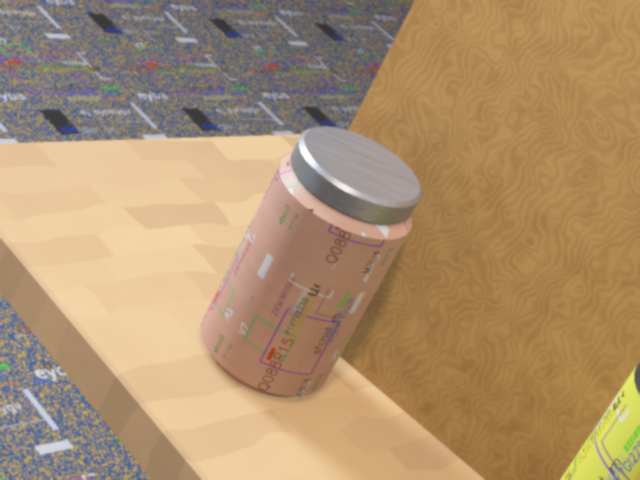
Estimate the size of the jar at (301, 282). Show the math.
Actual size ≈ 14.6 cm
Endpoints: (249, 387), (372, 141)
Apparent size = √((372 − 249)² + (387 − 141)²) = 275 px
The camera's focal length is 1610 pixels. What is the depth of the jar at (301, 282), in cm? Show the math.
Depth = focal length × actual size / apparent size = 1610 × 14.6 / 275 = 85.5 cm
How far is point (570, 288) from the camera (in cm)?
83.5
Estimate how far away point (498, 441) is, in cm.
87.6
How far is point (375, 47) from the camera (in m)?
3.73
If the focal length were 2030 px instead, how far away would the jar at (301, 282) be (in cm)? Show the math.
Depth = focal length × actual size / apparent size = 2030 × 14.6 / 275 = 107.8 cm
